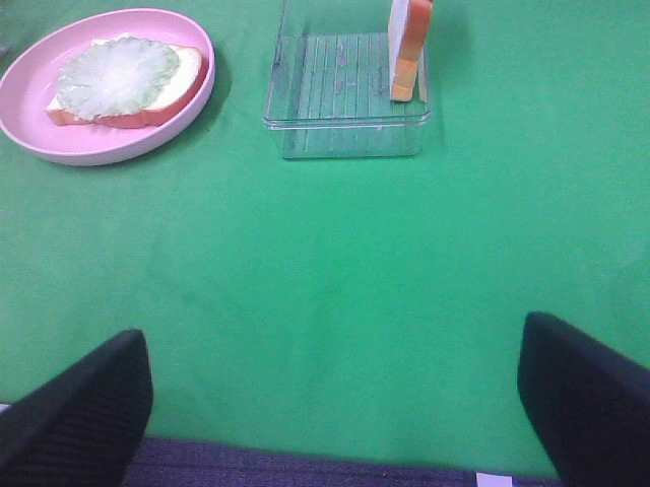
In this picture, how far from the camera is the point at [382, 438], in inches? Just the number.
11.8
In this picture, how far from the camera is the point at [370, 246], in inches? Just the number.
14.8
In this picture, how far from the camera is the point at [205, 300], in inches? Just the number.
14.3
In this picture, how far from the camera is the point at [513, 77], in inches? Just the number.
18.2
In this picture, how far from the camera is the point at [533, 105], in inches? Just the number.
17.3
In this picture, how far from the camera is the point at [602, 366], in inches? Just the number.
3.6
